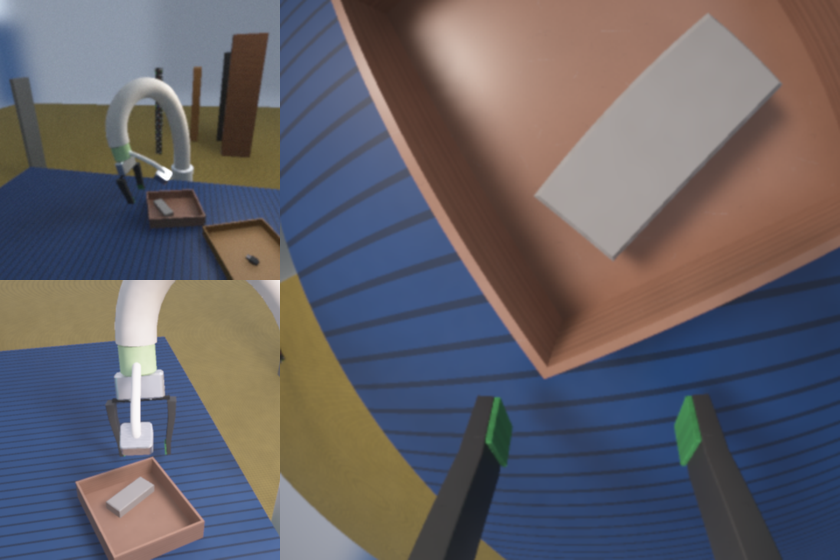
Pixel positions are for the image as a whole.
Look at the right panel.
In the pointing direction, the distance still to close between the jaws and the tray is 4.6 centimetres.
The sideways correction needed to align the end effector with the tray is 1.1 centimetres left.
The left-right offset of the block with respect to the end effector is 1.7 centimetres right.
